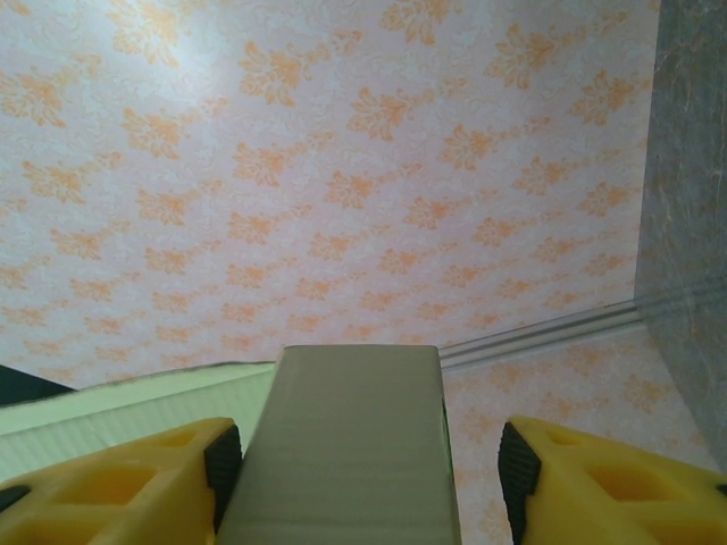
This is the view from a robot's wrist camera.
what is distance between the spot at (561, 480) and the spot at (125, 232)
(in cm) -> 52.2 centimeters.
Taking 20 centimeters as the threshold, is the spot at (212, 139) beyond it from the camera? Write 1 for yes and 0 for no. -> 1
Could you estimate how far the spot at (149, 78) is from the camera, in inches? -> 13.7 inches.
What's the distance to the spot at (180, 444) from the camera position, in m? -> 0.077 meters.
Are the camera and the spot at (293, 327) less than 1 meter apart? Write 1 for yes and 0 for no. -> 1
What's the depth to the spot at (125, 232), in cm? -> 48.8 centimeters.
